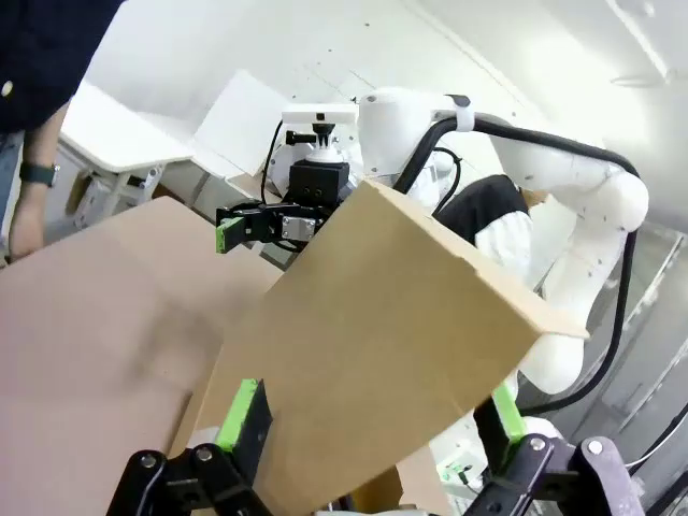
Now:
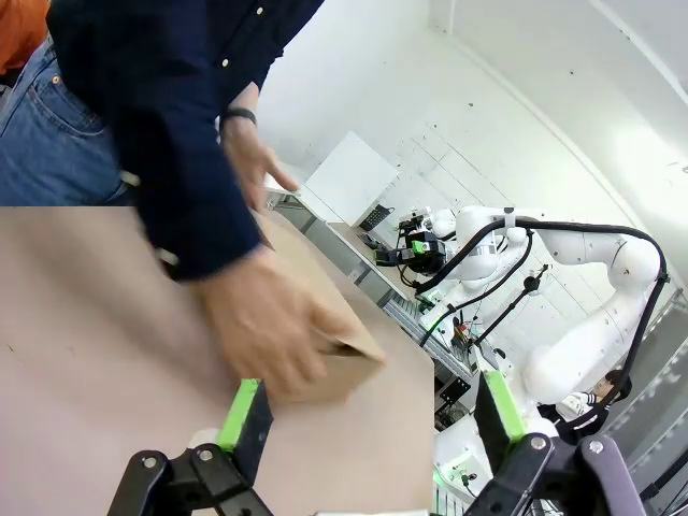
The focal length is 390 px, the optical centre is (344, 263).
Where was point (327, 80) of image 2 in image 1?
[206, 16]
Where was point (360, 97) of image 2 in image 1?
[244, 30]
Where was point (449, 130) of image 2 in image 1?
[346, 54]
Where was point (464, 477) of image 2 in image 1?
[461, 473]
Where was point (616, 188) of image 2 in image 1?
[530, 99]
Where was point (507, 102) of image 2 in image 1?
[407, 19]
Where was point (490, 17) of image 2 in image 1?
out of view
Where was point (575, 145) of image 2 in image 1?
[484, 58]
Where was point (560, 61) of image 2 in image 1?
out of view
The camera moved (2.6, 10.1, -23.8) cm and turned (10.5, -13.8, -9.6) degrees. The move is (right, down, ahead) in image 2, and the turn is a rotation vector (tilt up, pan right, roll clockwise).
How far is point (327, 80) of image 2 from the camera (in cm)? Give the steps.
In image 1: (206, 16)
Lens distortion: too large to triangulate
Depth by eye ≈ 267.7 cm
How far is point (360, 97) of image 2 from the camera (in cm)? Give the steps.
In image 1: (244, 30)
Lens distortion: too large to triangulate
Depth by eye ≈ 325.9 cm
